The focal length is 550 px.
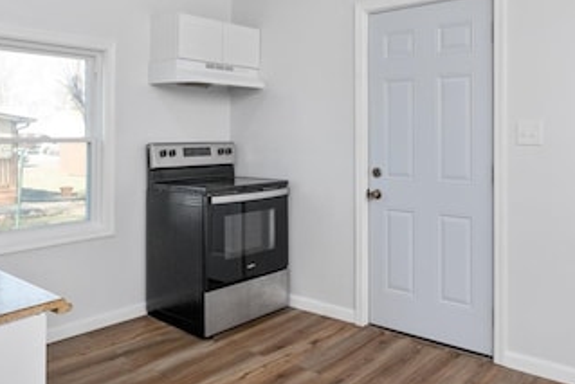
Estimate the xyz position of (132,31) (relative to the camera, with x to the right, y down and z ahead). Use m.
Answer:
(-1.04, -1.08, 3.54)

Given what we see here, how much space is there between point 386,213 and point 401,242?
7.8 inches

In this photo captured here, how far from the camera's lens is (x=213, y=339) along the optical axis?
135 inches

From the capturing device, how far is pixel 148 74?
144 inches

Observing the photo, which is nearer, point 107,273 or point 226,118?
point 107,273

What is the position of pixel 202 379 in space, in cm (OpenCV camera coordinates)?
(-43, 93, 291)

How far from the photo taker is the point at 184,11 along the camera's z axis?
387cm

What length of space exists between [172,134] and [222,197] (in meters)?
0.76

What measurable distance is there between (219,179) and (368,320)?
4.77ft

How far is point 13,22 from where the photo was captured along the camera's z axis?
2.97 m

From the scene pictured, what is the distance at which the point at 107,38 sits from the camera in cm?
339

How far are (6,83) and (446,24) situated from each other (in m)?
2.57

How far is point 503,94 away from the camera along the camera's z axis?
2884 millimetres

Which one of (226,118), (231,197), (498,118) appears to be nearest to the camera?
(498,118)

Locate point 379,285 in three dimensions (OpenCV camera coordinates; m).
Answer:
(0.59, 0.58, 3.59)

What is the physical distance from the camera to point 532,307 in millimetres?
2942

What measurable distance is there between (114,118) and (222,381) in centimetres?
173

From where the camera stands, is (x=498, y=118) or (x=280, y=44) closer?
(x=498, y=118)

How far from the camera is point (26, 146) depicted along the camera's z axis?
3228 mm

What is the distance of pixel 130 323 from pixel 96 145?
118cm

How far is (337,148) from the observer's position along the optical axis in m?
3.67

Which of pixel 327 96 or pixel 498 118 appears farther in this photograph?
pixel 327 96

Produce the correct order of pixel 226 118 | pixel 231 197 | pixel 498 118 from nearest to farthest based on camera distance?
pixel 498 118, pixel 231 197, pixel 226 118
